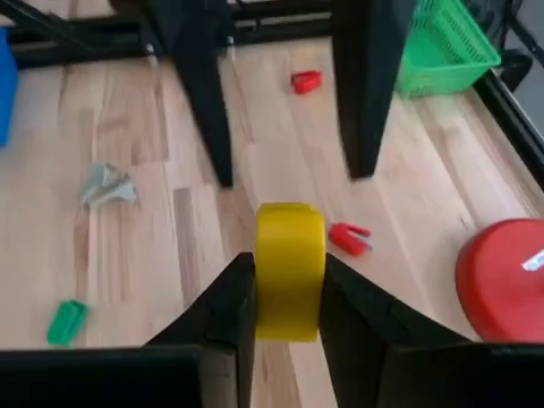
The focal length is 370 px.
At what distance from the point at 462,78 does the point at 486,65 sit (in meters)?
0.028

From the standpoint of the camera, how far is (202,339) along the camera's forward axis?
0.060 metres

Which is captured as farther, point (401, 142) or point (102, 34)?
point (102, 34)

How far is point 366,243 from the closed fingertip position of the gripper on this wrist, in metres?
0.277

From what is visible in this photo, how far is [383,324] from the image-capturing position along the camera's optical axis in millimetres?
66

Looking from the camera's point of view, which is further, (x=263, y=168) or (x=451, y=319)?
(x=263, y=168)

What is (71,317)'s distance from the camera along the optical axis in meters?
0.306

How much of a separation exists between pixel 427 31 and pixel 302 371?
1.648ft

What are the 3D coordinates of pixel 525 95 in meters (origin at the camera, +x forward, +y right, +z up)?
(1.752, 1.174, 0.503)

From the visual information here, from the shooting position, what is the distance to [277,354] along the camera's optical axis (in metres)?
0.322

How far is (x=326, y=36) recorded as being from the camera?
53.9 cm

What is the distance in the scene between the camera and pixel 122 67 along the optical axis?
48.6cm

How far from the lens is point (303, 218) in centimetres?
9.5

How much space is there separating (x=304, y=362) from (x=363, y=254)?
12.0 centimetres

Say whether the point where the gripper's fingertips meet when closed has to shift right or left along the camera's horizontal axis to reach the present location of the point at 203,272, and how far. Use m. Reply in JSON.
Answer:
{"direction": "left", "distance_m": 0.072}

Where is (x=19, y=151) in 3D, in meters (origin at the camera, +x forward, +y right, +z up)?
(0.410, -0.294, 0.061)

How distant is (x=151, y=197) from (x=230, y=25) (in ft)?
0.931

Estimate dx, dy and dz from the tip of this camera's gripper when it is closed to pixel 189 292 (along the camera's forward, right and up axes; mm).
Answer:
(233, -83, -65)

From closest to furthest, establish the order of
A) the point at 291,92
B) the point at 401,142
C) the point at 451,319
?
1. the point at 451,319
2. the point at 401,142
3. the point at 291,92

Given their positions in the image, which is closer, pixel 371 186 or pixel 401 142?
pixel 371 186

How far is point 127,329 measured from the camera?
323mm

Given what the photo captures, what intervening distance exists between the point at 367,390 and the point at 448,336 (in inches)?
0.70

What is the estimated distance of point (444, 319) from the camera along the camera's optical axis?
34.7cm

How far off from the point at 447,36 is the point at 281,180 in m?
0.326

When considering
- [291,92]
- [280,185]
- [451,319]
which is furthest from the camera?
[291,92]

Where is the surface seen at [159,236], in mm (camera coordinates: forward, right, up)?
(369, -115, -33)

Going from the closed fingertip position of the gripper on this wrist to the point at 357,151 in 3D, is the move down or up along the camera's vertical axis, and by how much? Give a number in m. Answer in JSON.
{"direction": "up", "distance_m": 0.033}
